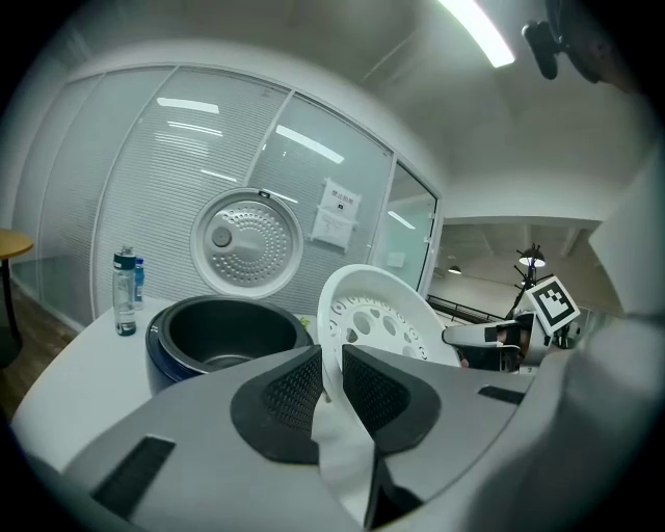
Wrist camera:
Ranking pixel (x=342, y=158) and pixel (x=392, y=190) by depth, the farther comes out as pixel (x=392, y=190).
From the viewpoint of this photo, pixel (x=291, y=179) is 99.3 cm away.
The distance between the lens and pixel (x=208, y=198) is 78.5 cm.
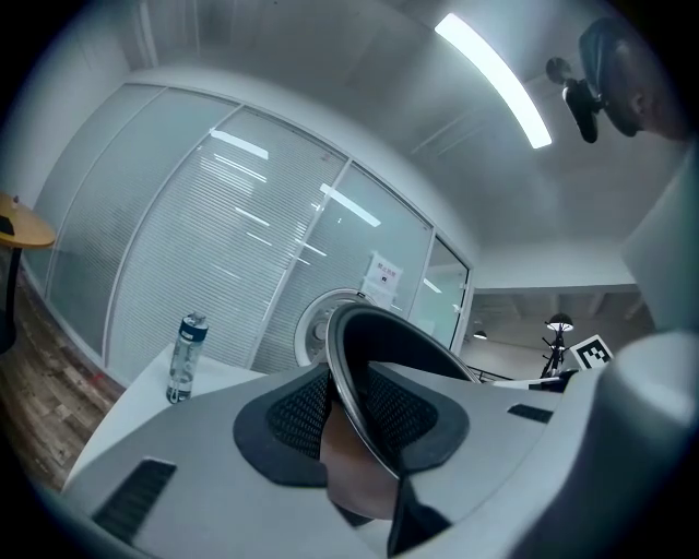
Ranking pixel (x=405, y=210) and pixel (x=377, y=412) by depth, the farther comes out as pixel (x=405, y=210).
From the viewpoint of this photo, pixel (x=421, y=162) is 160.3 cm away.
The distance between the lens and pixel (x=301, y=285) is 106.4 cm.
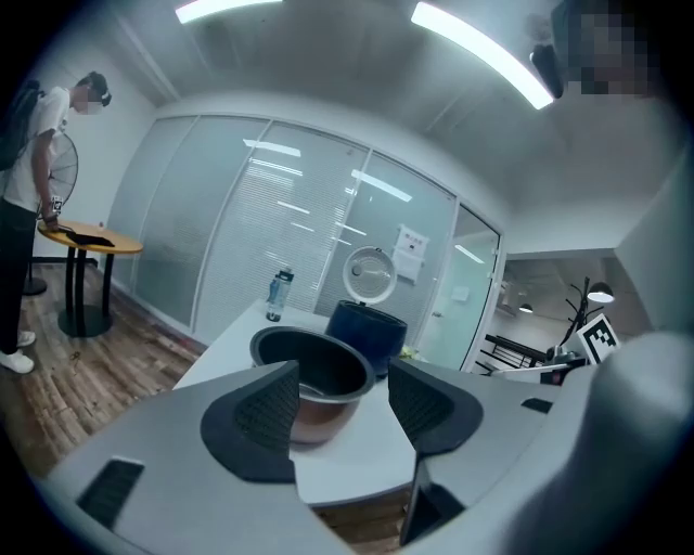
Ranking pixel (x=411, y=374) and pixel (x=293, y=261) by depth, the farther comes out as pixel (x=293, y=261).
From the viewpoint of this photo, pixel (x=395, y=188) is 145.5 cm away.
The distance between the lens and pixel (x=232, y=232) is 126.0 cm.
